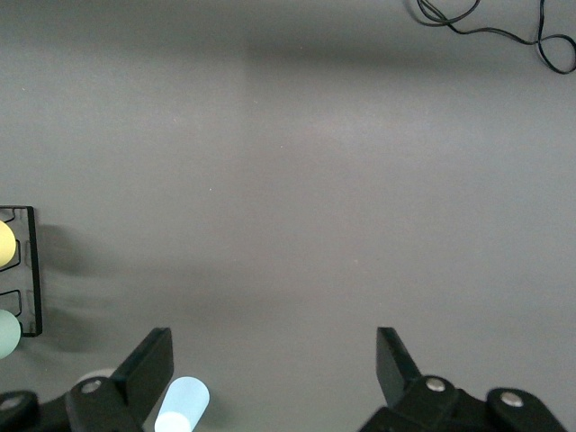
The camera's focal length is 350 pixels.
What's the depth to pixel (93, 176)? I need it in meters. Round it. Approx. 0.57 meters.
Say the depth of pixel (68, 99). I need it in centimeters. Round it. Approx. 56 centimeters.
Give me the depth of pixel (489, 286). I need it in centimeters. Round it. Approx. 59 centimeters.
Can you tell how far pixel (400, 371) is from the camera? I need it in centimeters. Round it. Approx. 11 centimeters.
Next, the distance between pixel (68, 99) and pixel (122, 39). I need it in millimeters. Approx. 131 millimeters.
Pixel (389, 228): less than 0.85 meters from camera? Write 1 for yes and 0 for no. 1
